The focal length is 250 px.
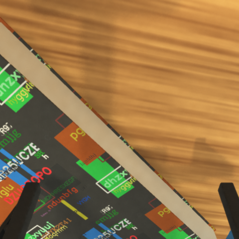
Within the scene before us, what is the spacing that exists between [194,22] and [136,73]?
0.042 metres

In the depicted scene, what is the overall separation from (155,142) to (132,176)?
36mm

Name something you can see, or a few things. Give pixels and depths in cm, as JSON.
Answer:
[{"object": "book", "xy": [60, 156], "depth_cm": 13.2}]

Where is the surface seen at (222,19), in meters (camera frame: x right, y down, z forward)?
(0.056, -0.054, 0.131)

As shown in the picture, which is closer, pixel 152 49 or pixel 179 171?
pixel 152 49

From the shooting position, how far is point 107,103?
0.504ft

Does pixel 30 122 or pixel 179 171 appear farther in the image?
pixel 179 171

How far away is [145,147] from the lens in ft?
0.552

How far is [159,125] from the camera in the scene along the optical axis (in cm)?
16.1

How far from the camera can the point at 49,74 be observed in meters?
0.139

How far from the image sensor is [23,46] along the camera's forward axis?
5.34 inches

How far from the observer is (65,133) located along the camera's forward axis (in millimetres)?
125

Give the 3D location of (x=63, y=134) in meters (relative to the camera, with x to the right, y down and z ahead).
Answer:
(-0.028, 0.008, 0.126)

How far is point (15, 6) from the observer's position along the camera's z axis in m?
0.130

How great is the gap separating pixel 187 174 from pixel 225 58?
0.279ft

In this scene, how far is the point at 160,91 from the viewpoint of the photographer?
15.0 cm

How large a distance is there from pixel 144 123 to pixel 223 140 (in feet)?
0.185
